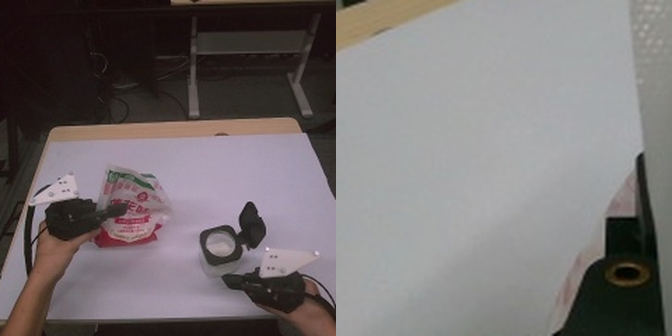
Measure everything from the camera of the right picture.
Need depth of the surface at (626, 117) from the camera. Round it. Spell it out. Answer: forty-one centimetres
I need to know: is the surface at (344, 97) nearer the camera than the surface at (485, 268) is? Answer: no
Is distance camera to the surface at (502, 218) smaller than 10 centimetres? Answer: no
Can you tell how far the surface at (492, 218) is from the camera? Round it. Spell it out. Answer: thirty-three centimetres
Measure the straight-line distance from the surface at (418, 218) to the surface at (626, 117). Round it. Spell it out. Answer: eighteen centimetres
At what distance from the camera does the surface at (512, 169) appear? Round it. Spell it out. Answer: thirty-six centimetres
